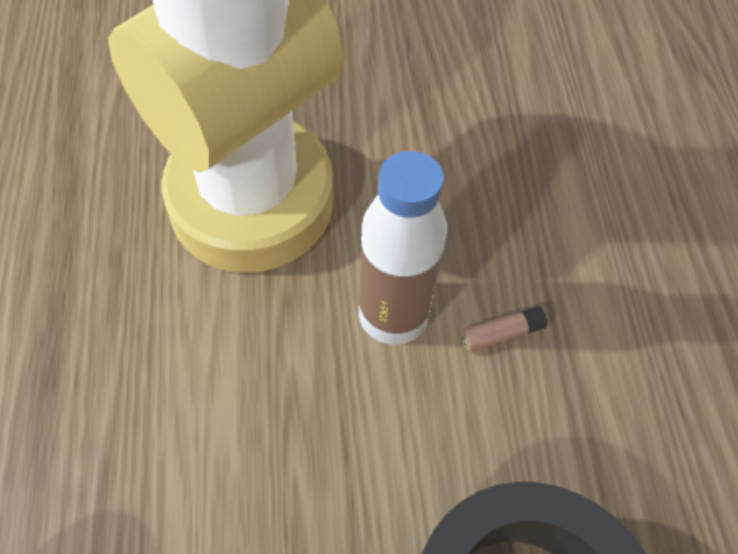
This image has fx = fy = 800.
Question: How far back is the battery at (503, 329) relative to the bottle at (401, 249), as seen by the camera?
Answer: approx. 8.2 cm

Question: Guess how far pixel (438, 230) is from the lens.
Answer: approx. 40.8 cm

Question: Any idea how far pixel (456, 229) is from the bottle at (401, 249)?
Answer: approx. 14.1 cm

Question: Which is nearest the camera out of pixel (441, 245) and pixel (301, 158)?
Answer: pixel (441, 245)

